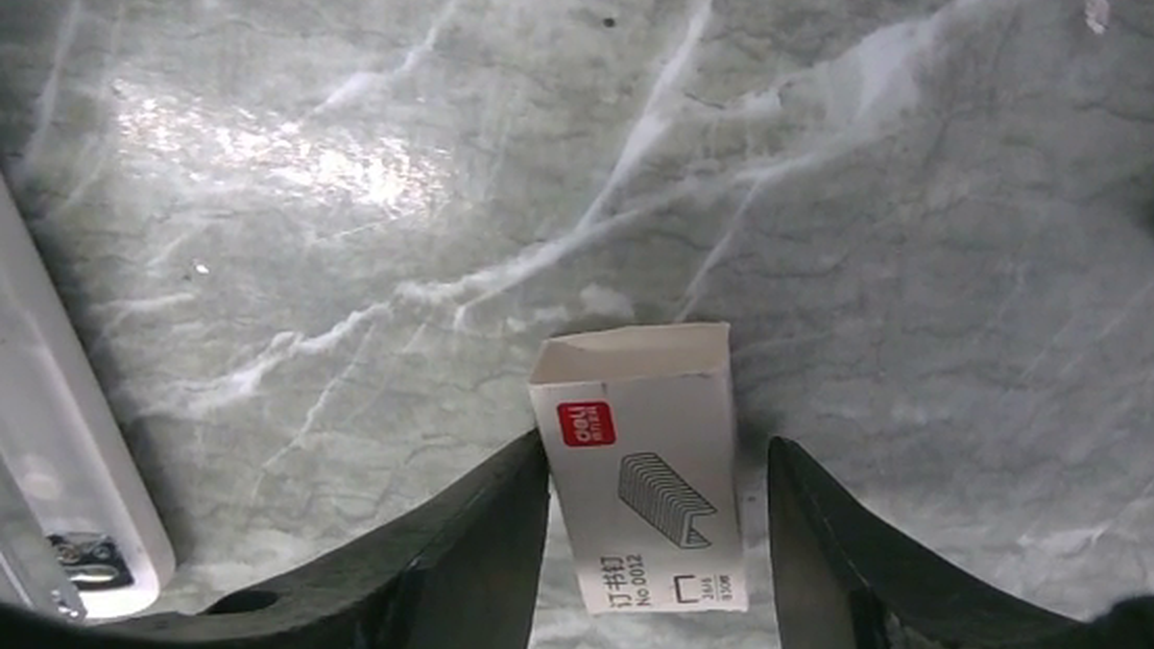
Estimate the box's real width, not how big it looks in the image.
3.0 cm

Depth reading at the box?
12.7 cm

